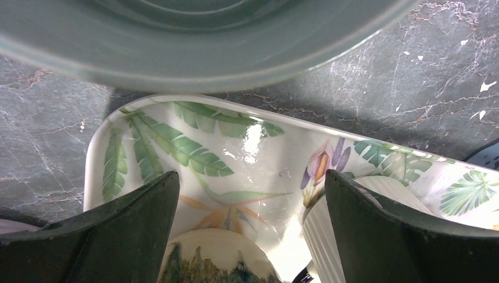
The gap from the gripper tips to the grey-green cup at (188, 47) is around 7.6 centimeters.
